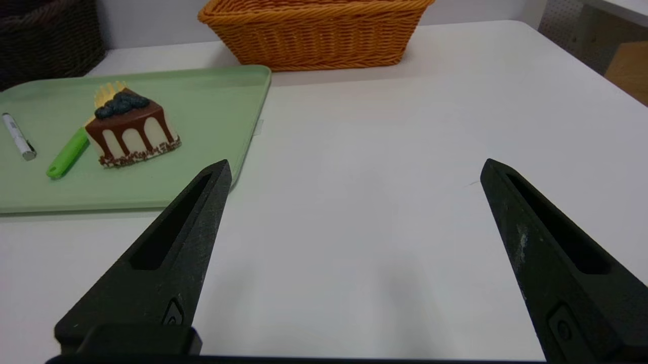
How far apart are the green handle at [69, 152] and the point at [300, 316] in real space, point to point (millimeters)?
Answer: 289 millimeters
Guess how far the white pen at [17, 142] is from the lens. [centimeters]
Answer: 33.9 centimeters
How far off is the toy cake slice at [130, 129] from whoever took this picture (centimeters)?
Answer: 29.4 centimeters
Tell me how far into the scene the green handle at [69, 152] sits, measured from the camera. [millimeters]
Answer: 318 millimeters
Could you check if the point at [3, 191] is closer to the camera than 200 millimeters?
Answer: Nope
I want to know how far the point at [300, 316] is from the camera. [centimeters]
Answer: 19.1 centimeters
